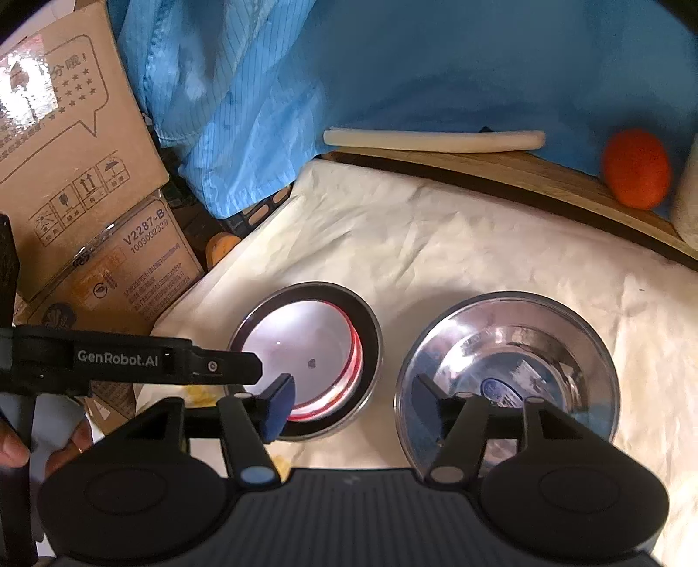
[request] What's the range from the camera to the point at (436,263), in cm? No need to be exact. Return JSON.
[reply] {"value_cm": 30}
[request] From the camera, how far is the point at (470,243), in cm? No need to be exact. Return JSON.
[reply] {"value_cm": 30}
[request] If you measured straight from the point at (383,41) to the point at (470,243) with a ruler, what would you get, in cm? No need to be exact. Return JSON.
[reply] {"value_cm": 22}
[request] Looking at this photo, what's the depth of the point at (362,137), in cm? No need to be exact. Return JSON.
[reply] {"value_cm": 32}
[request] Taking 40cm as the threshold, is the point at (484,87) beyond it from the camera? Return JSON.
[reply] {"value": false}
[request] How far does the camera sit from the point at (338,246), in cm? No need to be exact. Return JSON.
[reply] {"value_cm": 34}
